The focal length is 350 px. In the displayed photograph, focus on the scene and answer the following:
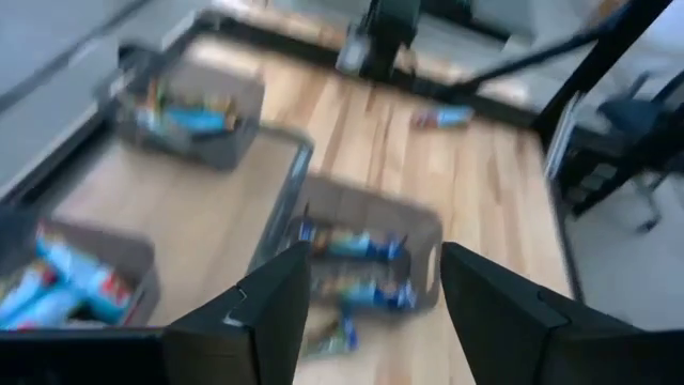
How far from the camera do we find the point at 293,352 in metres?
0.085

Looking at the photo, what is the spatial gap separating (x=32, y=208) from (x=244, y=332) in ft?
1.650

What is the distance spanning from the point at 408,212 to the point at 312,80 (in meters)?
0.359

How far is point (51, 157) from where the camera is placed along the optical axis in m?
0.438

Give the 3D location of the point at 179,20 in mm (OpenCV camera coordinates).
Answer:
(-1008, -1064, 2084)

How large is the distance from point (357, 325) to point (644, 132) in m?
0.749

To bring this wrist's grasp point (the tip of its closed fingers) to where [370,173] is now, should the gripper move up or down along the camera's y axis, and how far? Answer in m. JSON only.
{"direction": "up", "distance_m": 0.055}

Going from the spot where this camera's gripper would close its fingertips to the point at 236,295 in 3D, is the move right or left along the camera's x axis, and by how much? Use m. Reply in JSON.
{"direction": "left", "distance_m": 0.032}

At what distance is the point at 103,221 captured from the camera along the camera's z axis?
41.9 cm

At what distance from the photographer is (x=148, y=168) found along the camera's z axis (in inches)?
18.82

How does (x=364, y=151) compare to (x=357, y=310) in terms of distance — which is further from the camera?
(x=364, y=151)

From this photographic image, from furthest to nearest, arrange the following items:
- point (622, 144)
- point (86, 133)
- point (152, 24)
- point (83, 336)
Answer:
point (152, 24)
point (622, 144)
point (86, 133)
point (83, 336)

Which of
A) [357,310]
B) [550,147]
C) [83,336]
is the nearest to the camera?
[83,336]

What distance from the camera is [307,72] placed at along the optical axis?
0.684 m

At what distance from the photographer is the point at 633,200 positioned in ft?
6.511

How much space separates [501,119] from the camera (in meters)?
0.707

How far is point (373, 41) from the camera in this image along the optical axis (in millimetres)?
639

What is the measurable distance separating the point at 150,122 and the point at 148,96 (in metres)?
0.061

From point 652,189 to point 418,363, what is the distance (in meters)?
2.344

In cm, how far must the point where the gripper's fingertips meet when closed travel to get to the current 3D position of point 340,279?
31.3

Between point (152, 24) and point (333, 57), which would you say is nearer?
point (333, 57)

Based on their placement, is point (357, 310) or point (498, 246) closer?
point (357, 310)

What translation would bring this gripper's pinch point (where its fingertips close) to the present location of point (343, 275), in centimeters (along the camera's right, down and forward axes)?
(-1.2, 8.2, 33.1)

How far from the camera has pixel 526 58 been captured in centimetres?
62.2

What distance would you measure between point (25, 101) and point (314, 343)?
1867mm

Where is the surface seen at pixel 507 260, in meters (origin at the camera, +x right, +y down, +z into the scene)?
(0.241, 0.096, 0.513)

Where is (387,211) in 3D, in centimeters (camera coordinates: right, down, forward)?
(5.7, 2.0, 46.6)
